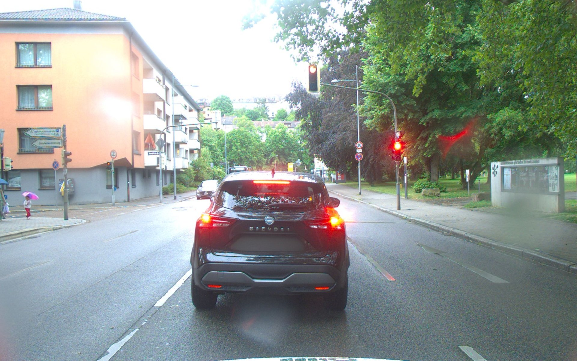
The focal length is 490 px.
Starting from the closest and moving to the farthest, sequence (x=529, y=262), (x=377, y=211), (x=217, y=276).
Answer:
(x=217, y=276) → (x=529, y=262) → (x=377, y=211)

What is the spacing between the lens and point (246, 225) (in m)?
5.04

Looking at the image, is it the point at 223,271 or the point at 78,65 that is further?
the point at 78,65

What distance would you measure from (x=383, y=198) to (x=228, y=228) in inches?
1124

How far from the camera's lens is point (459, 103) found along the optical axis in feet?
107

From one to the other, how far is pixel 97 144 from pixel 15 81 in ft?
22.0

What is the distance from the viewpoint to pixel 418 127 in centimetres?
3427

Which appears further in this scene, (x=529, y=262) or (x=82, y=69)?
(x=82, y=69)

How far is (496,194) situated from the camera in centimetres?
2067

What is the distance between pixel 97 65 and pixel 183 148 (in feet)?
71.9

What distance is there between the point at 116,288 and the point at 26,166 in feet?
99.8

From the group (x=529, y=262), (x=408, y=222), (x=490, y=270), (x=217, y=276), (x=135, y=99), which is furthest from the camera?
(x=135, y=99)

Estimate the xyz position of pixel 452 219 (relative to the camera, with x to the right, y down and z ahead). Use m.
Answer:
(5.51, 1.39, 16.75)

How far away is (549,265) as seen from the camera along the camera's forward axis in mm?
9016

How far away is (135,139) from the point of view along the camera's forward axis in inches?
1490

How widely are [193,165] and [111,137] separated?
101 feet

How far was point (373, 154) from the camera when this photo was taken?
52.6 metres

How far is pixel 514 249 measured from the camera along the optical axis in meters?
10.6

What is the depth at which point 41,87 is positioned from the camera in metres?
33.3

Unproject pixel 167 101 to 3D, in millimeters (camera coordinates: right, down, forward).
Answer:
(-13098, -7493, 50506)

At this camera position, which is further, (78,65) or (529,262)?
(78,65)

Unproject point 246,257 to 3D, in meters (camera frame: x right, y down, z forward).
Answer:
(-0.49, 0.80, 5.13)

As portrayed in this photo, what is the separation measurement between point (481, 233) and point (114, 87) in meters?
27.7
